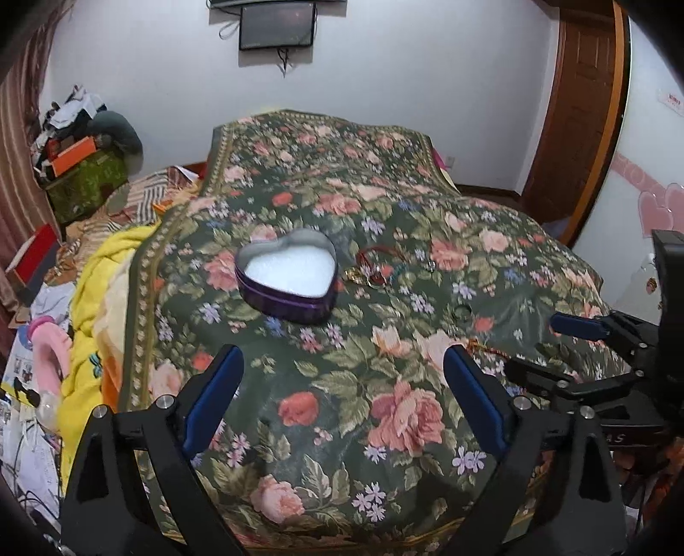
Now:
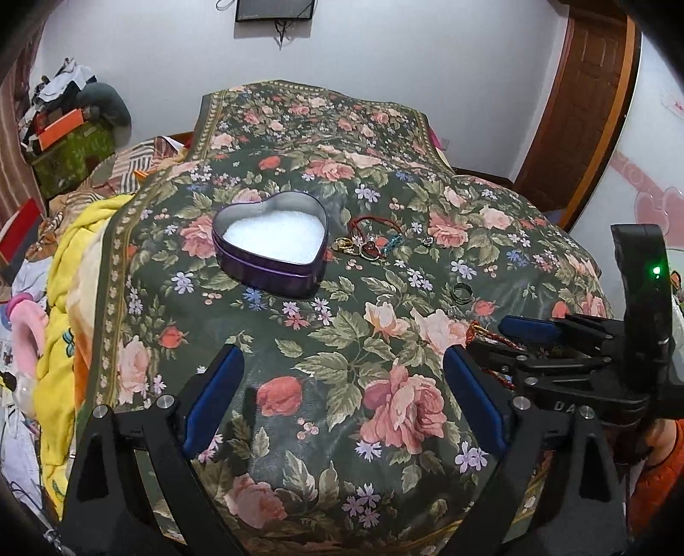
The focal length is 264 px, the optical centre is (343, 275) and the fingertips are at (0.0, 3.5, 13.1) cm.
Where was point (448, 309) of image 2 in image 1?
[449, 329]
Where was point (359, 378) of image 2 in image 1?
[367, 392]
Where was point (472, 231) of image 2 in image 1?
[471, 255]
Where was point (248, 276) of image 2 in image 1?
[268, 307]
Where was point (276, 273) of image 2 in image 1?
[293, 304]
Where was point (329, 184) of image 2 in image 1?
[337, 218]
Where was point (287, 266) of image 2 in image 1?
[302, 298]
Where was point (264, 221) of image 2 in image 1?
[281, 257]
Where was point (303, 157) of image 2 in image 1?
[312, 192]
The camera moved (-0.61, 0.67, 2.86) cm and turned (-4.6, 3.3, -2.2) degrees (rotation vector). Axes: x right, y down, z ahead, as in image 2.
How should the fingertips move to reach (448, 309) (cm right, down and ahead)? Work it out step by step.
Same point in image 1: (449, 329)
Lens distortion: small
With the camera's turn undone = (449, 329) rotated by (4.6, -3.3, 2.2) degrees = (429, 310)
Disparity in x = 429 − 448 = -19 px
Pixels from centre = 429 − 343 = 86 px
Depth = (focal length × move right − pixels from centre × move ahead) / disparity = (264 × (-0.61) − 86 × 2.86) / (-19) = (-161.04 − 245.96) / (-19) = -407 / (-19) = 21.4 cm
Right of the camera ≈ 9.2 cm
Down from the camera ≈ 2.9 cm
Offset = (right, down, depth) − fingertips = (9.2, 2.9, 21.4) − (0.0, 3.5, 13.1) = (9.2, -0.6, 8.3) cm
Would closing now pinch that exact spot? no
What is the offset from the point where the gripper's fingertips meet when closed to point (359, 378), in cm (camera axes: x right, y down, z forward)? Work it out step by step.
Same point in image 1: (367, 392)
Lens distortion: too large to triangulate
Depth ≈ 16.0 cm
Right of the camera ≈ 1.0 cm
Down from the camera ≈ 6.6 cm
Offset = (right, down, depth) − fingertips = (1.0, 6.6, 16.0) − (0.0, 3.5, 13.1) = (1.0, 3.1, 2.9) cm
Would closing now pinch that exact spot? no
